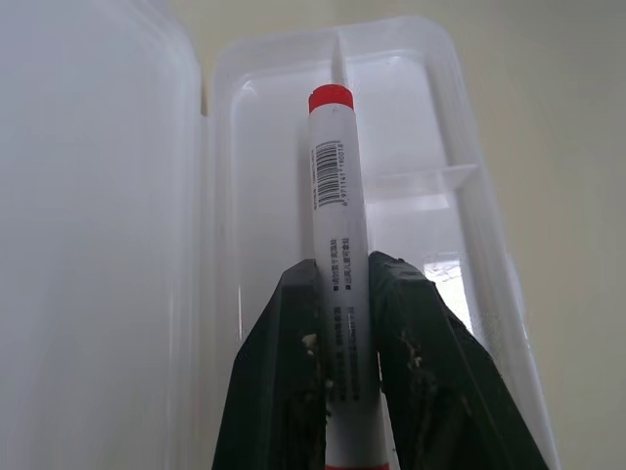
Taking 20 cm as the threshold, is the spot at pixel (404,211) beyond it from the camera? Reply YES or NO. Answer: NO
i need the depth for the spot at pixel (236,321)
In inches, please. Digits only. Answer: 5.0
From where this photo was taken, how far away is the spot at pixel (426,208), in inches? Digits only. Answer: 5.4
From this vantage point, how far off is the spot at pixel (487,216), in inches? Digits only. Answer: 5.4
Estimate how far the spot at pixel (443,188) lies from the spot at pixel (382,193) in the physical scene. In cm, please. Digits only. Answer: 2.2
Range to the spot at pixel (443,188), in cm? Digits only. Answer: 14.0
